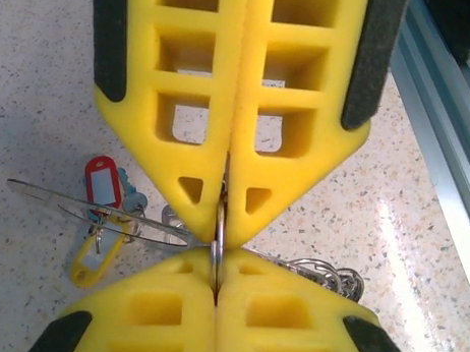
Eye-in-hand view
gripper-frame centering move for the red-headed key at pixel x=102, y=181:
Left by 8 cm / down by 8 cm
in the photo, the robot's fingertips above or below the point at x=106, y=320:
Above
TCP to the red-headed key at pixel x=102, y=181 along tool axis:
15 cm
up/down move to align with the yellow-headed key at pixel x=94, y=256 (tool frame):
Down by 11 cm
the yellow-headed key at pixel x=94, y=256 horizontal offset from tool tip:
Left by 8 cm
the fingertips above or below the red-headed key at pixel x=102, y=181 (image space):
Below
